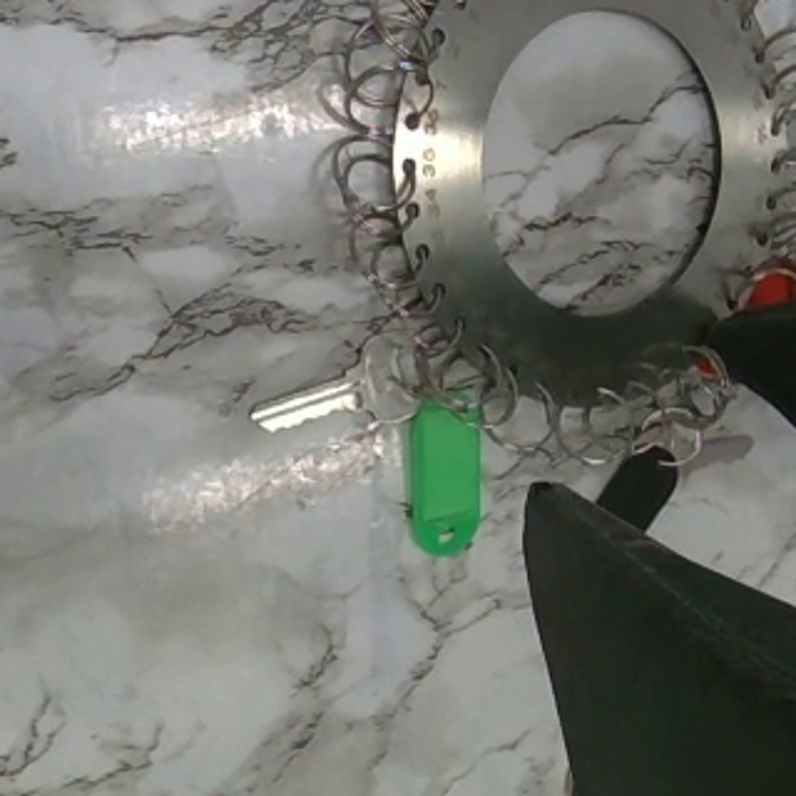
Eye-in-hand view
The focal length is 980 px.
Estimate how much forward motion is left before the fingertips draw level with the green key. (in centimetres)
Answer:
About 8.2 centimetres.
how much do we shift the wrist sideways to center the fingers on the green key
(in centimetres)
Answer:
5.0 centimetres to the right.
